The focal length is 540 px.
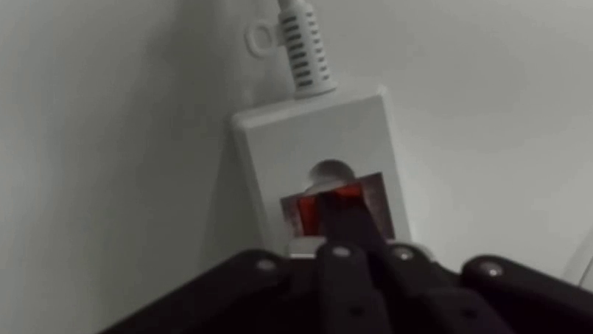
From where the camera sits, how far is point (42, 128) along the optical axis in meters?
0.189

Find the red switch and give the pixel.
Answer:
[308, 217]

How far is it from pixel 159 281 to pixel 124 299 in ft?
0.051

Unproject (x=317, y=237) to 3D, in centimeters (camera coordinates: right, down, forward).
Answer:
(0.6, 2.0, 15.5)

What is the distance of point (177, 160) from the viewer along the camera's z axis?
19.9 cm

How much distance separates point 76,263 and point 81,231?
1.3cm

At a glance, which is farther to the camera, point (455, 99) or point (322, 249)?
point (455, 99)

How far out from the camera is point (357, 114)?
16.9 cm

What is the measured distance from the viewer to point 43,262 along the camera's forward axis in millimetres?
197

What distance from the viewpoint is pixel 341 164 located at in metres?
0.172

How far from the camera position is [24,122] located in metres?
0.188

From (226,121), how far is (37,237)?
83 mm

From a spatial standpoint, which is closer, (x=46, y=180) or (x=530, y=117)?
(x=46, y=180)

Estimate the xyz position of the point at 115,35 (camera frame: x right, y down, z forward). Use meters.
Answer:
(-0.065, -0.047, 0.188)

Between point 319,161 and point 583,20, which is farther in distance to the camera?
point 583,20

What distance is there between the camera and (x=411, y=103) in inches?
8.18

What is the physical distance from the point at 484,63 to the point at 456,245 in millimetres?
70

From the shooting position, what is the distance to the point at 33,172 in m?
0.191
